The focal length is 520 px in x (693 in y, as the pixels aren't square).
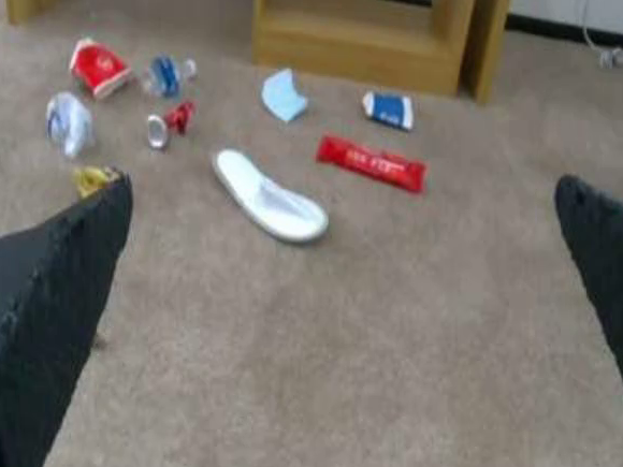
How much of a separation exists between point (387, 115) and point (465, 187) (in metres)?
0.250

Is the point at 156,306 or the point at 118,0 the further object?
the point at 118,0

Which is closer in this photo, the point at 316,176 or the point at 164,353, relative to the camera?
the point at 164,353

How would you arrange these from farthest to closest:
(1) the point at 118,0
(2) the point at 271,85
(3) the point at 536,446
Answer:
(1) the point at 118,0 > (2) the point at 271,85 > (3) the point at 536,446

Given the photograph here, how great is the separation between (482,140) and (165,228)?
81.4 cm

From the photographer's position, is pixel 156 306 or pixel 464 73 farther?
pixel 464 73

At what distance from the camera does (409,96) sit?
1400 mm

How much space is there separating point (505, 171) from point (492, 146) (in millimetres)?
93

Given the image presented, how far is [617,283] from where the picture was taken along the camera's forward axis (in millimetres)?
94

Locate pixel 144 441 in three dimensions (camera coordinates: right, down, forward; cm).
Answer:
(-19.9, 18.5, 61.7)

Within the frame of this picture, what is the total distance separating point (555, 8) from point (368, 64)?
3.328 feet

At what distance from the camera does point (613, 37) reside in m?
1.991

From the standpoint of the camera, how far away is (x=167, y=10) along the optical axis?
162.0cm

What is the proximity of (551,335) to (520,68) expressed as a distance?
3.463 feet

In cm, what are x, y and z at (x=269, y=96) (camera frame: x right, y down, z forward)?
(-10.4, -25.2, 123.7)

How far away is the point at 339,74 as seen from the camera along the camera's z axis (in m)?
1.410

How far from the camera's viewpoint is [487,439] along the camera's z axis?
689 mm

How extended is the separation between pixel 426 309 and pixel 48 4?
1342 mm

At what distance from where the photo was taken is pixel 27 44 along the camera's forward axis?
4.294ft

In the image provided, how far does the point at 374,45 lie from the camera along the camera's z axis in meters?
1.378

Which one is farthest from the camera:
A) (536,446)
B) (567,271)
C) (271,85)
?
(271,85)

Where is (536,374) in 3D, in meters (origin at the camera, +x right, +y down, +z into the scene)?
(0.337, 0.157, 0.779)

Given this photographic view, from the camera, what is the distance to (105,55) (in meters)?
1.203
